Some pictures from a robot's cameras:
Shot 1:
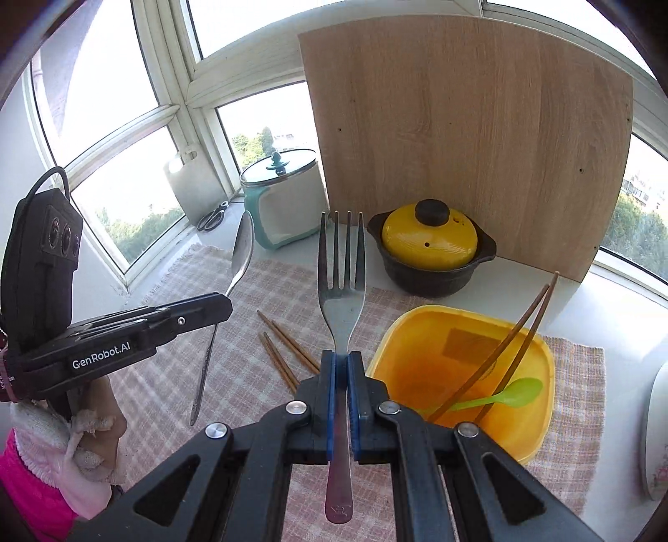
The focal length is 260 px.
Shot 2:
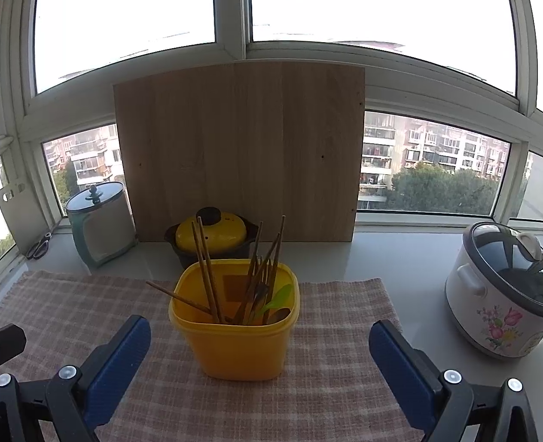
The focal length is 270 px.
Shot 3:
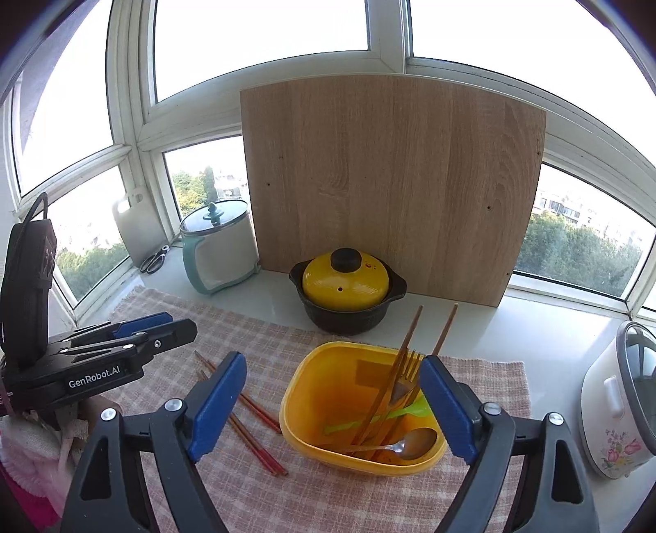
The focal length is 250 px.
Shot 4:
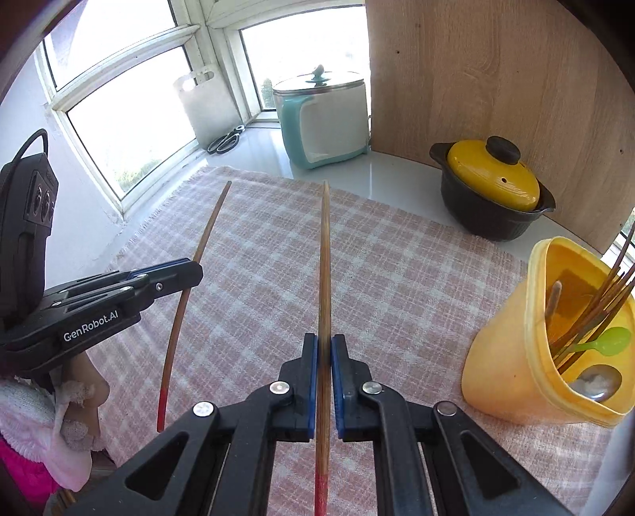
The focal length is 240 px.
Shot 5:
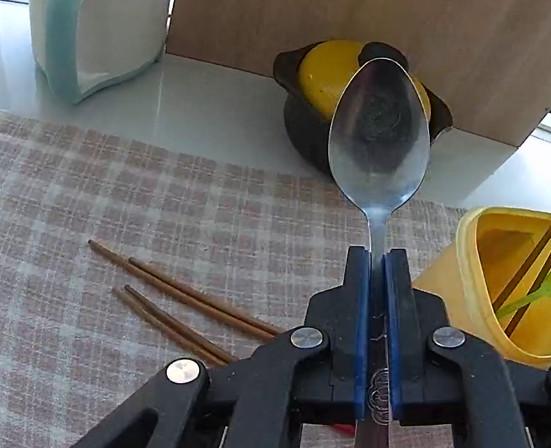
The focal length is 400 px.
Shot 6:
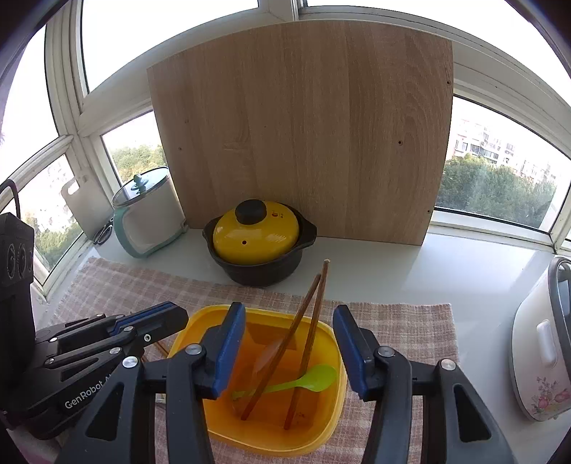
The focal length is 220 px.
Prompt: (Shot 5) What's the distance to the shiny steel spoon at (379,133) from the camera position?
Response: 12.5cm

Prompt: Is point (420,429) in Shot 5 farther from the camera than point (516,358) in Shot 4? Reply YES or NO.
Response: YES

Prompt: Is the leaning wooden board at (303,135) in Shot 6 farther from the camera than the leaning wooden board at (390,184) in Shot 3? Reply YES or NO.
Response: NO

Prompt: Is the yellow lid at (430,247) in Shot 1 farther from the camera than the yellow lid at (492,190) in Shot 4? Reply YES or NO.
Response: YES

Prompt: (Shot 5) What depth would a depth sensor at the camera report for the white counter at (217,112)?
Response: 41.5cm

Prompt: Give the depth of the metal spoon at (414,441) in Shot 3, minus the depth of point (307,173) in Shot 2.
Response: -37.5cm

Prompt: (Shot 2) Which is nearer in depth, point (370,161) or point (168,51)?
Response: point (168,51)

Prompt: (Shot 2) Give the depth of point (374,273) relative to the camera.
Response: 52.6cm

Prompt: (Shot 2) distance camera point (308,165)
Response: 56.0cm

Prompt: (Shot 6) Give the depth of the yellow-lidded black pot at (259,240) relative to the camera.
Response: 32.8cm

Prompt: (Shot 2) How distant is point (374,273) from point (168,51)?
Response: 66.4cm

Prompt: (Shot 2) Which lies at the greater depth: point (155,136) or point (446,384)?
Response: point (155,136)

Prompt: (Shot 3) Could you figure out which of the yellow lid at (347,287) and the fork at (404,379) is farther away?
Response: the yellow lid

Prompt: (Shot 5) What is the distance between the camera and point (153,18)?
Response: 36.3cm

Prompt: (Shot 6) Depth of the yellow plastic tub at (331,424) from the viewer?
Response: 10.6cm

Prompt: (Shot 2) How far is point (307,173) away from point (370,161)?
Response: 21.0cm

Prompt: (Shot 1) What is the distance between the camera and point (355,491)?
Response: 22.0cm

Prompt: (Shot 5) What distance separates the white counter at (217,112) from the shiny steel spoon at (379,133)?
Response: 31.8cm

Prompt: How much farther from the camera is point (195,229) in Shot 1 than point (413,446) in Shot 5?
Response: 41.2cm

